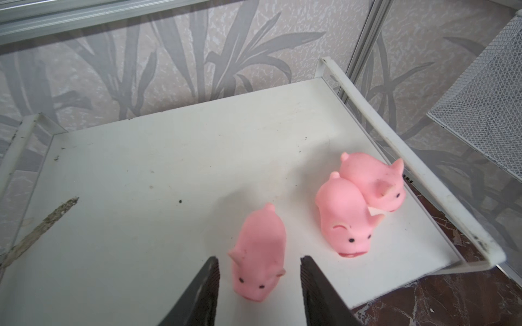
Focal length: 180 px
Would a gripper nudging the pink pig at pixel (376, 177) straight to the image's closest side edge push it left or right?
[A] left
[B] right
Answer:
B
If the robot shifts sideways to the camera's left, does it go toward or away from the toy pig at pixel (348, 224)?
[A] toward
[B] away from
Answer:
B
